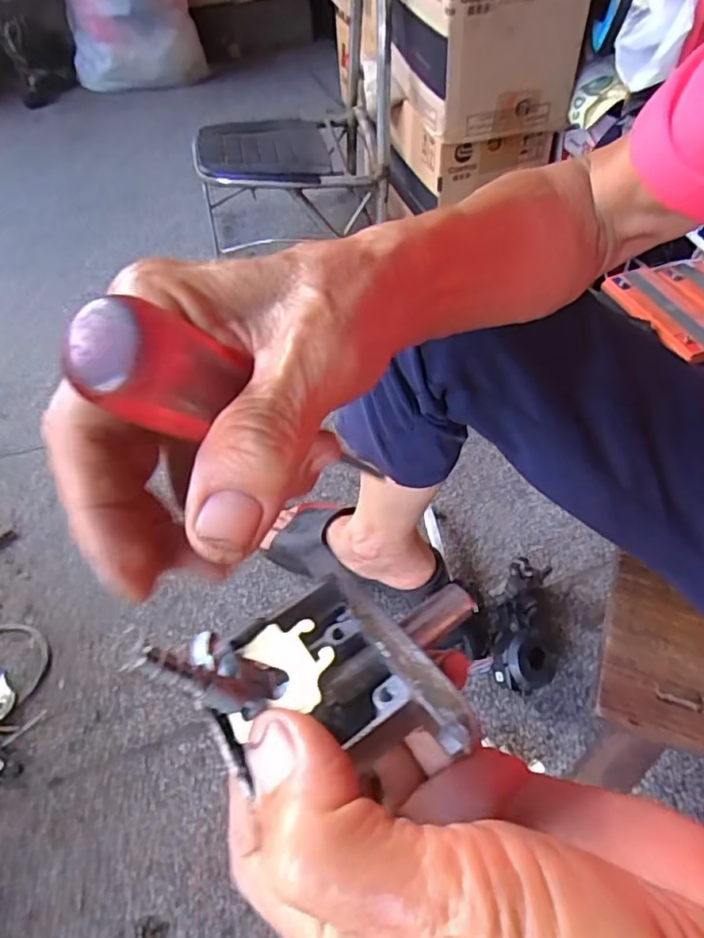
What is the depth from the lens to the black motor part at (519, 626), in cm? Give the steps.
Opposite edges: (520, 557), (525, 696)
Physical span parallel to the image plane ~ 15.2 cm
Apparent span = sqrt((525 - 520)**2 + (696 - 557)**2) = 139 px
Focal length ~ 590 px
Distance from the camera = focal length * physical span / apparent span = 590 * 15.2 / 139 = 64.5 cm
